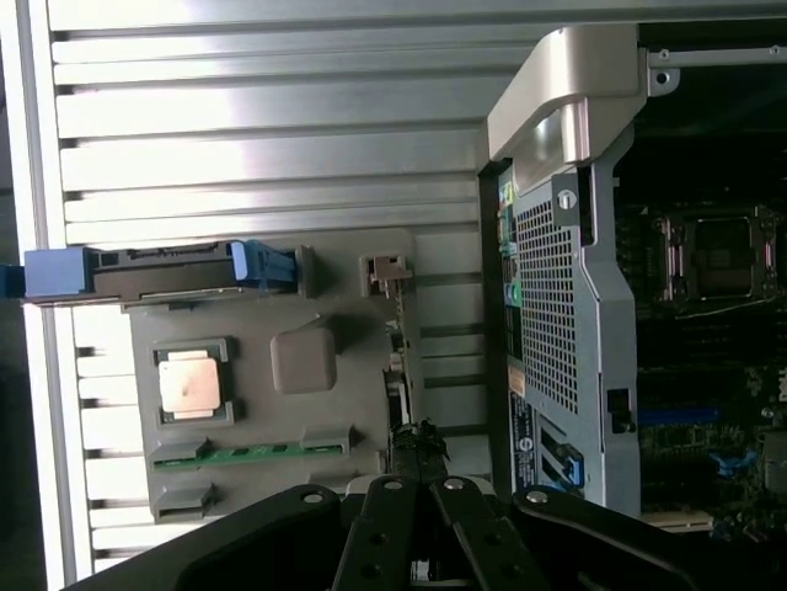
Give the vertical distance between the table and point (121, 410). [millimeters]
0 millimetres
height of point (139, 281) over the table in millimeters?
156 millimetres
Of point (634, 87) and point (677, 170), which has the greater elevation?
Point (634, 87)
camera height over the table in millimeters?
374 millimetres
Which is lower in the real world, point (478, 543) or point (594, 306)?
Point (594, 306)
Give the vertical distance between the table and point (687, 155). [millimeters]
18 millimetres
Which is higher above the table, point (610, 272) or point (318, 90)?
Point (610, 272)
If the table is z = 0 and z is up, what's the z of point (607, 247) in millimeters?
152 millimetres
